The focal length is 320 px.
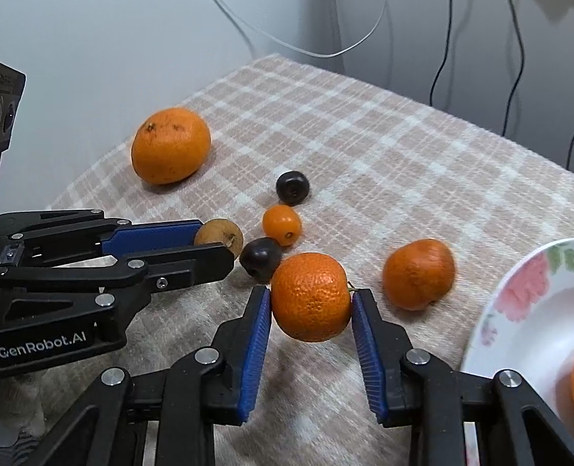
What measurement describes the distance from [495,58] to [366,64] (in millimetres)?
237

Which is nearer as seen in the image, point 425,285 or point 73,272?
point 73,272

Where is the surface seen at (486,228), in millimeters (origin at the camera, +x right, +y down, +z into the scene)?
(131, -1, 178)

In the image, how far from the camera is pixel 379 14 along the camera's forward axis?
39.3cm

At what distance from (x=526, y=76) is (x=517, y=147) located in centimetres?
18.7

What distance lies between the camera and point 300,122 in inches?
11.10

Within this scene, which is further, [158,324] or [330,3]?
[330,3]

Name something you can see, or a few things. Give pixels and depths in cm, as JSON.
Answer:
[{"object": "table", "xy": [408, 140], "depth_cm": 24.0}, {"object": "tangerine", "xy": [311, 296], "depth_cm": 11.3}, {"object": "plate", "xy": [541, 272], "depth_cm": 12.4}]

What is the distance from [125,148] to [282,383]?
0.306m

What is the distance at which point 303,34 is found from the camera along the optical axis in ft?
1.450

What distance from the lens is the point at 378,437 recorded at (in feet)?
0.402

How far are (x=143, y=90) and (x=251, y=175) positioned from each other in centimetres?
20.9

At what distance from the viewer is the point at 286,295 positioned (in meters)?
0.117

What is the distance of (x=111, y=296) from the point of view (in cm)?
9.2

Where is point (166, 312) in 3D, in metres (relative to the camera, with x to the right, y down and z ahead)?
(-0.077, 0.051, 0.186)

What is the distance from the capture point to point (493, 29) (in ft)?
0.914

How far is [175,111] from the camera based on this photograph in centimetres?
24.4

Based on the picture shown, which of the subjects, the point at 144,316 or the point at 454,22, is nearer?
the point at 144,316
